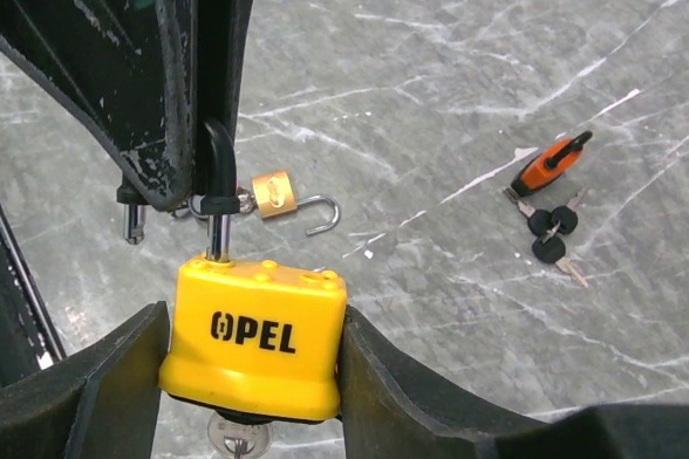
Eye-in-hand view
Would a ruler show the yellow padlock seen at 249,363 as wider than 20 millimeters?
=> Yes.
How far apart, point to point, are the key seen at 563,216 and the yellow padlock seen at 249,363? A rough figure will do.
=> 379 millimeters.
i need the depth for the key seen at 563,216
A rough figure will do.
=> 412 millimeters.
